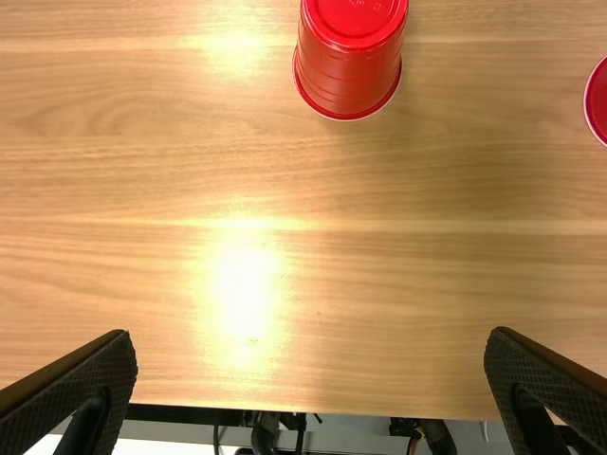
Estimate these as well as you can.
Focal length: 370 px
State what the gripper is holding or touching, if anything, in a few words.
Nothing; the gripper is empty.

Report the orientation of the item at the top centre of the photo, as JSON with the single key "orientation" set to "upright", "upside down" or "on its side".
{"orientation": "upside down"}

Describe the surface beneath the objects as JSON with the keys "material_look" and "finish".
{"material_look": "light wood grain", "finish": "shiny"}

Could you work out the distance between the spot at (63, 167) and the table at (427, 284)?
~35.7 centimeters

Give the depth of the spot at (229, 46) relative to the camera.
33.1 centimeters, roughly.

